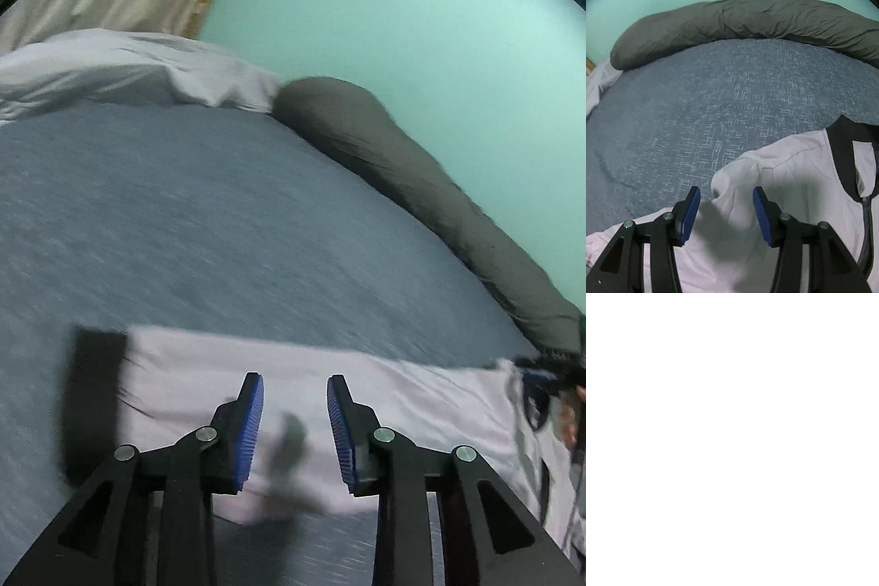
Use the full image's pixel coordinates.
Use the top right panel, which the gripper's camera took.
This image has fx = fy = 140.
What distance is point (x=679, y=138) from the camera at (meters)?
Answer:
0.269
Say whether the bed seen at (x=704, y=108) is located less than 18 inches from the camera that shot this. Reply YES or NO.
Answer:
YES
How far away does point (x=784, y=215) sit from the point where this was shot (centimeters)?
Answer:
7.6
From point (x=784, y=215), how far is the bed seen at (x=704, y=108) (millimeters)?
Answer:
264
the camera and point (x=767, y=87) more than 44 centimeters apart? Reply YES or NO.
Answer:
NO
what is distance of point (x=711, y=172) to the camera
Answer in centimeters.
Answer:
22.4
